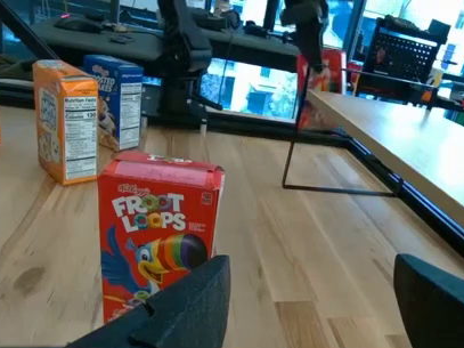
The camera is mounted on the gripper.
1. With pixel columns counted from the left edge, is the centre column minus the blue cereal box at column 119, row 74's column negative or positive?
positive
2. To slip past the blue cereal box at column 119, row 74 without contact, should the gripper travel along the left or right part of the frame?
right
